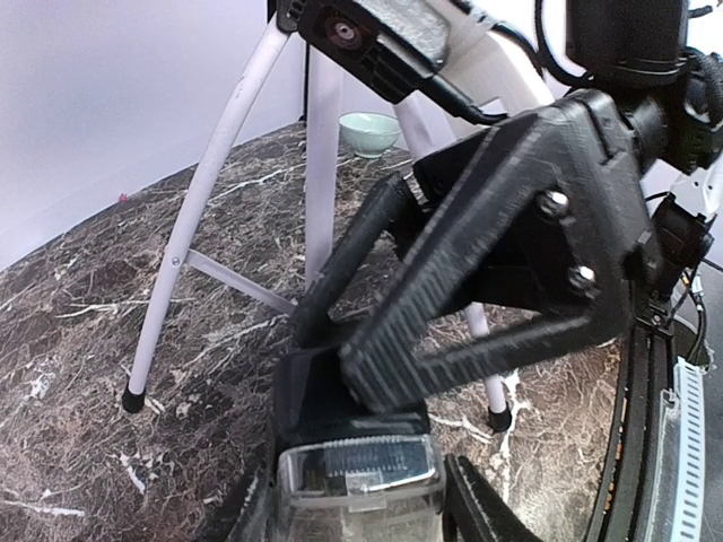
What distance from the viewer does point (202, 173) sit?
0.633 ft

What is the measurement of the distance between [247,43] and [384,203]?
2.224ft

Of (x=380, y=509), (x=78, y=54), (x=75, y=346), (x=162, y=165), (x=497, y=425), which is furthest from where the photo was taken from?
(x=162, y=165)

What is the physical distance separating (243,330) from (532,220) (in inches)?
12.39

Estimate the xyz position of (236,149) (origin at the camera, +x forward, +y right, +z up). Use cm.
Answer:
(68.6, -21.8, 23.2)

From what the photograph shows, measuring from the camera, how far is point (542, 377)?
1.096 feet

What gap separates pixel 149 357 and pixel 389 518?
23.5 cm

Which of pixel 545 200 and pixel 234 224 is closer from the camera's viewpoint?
pixel 545 200

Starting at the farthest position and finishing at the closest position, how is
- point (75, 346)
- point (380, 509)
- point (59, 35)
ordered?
1. point (59, 35)
2. point (75, 346)
3. point (380, 509)

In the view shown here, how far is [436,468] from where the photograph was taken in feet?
0.262

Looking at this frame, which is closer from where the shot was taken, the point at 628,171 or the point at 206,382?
the point at 628,171

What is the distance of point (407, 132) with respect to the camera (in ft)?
0.629

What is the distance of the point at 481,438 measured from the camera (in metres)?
0.286

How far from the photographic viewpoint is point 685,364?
1.124 ft

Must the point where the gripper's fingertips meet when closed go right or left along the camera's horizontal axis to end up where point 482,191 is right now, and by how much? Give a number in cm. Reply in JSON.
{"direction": "right", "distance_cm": 2.6}

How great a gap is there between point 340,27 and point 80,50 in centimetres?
52.2

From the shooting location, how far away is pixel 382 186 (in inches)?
5.84

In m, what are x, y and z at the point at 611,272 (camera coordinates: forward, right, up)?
(0.085, 0.067, 0.000)

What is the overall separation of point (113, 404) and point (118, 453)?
1.90 inches

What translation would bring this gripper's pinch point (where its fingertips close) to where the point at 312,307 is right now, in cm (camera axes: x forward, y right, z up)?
(4.7, -1.7, 4.1)

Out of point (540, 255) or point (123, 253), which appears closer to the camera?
point (540, 255)

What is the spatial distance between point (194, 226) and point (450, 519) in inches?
7.60

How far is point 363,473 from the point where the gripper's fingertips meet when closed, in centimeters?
2.0

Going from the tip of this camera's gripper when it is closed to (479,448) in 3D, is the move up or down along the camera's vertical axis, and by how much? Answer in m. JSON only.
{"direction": "down", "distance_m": 0.088}

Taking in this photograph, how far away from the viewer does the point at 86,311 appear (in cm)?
35.5

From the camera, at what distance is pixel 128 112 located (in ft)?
1.646

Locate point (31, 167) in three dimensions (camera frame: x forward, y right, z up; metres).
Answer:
(0.399, -0.450, 0.147)
